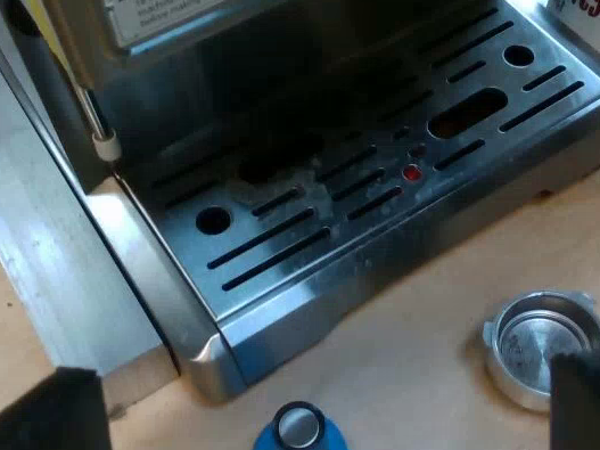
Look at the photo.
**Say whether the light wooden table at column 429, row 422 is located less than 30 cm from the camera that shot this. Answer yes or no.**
No

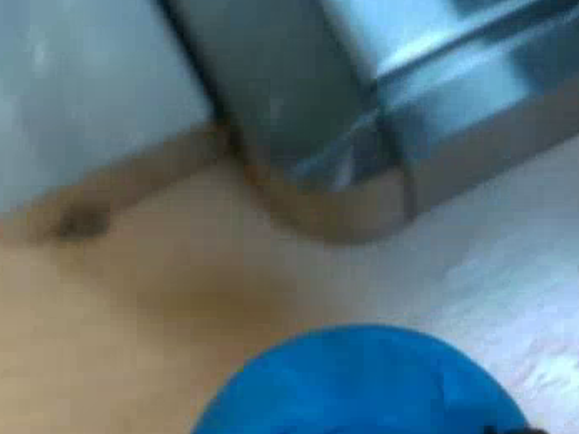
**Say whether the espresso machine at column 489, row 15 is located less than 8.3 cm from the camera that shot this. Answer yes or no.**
No

